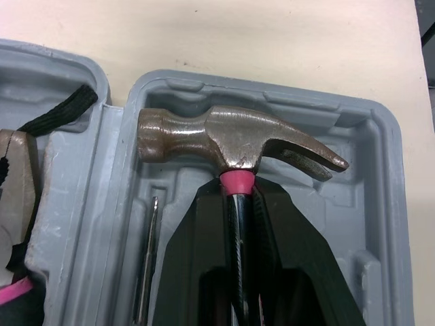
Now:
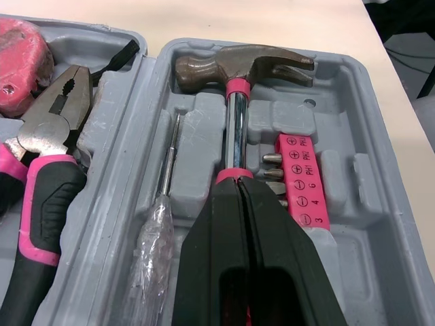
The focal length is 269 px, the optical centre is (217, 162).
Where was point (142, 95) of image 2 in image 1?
[105, 178]
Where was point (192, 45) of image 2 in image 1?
[172, 85]
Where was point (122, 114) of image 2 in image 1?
[81, 213]
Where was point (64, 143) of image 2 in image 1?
[7, 267]
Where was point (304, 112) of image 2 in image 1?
[314, 204]
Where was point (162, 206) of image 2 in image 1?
out of view
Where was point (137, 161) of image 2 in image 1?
[105, 294]
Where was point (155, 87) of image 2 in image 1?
[122, 167]
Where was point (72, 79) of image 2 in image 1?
[4, 158]
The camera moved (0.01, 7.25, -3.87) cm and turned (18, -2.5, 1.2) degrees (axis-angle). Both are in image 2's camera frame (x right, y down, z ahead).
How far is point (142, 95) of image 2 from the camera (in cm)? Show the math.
Same point in image 1: (105, 178)
Lens distortion: small
Without the rotation = (105, 178) rotated by (-18, 2.5, -1.2) degrees = (112, 269)
Disparity in y = 269 - 95 = 174 px
Pixels from centre = 269 - 162 = 107 px
Depth = (focal length × move down - pixels from centre × move ahead) / disparity = (269 × 7.25 - 107 × (-3.87)) / 174 = (1950.25 - (-414.09)) / 174 = 2364.34 / 174 = 13.6 cm
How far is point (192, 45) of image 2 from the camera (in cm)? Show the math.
Same point in image 1: (172, 85)
Lens distortion: small
Without the rotation = (172, 85) rotated by (-18, 2.5, -1.2) degrees = (185, 173)
Disparity in y = 173 - 45 = 128 px
Pixels from centre = 173 - 162 = 11 px
Depth = (focal length × move down - pixels from centre × move ahead) / disparity = (269 × 7.25 - 11 × (-3.87)) / 128 = (1950.25 - (-42.57)) / 128 = 1992.82 / 128 = 15.6 cm
